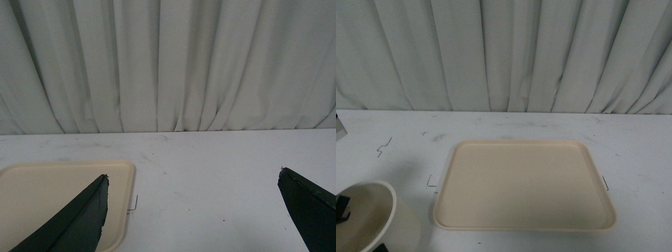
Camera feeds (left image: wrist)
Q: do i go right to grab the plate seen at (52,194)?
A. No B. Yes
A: A.
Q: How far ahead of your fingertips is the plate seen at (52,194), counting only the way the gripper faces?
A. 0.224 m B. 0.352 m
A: A.
